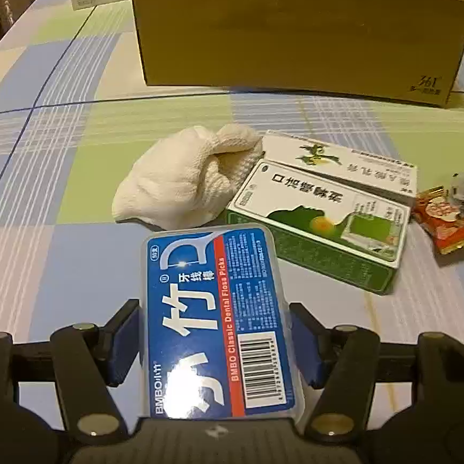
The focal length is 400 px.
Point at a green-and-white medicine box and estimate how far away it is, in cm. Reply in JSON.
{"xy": [338, 231], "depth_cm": 23.8}
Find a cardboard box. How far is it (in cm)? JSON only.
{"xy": [264, 10], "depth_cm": 32.9}
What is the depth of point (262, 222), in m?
0.246
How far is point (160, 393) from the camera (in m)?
0.115
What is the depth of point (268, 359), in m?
0.121
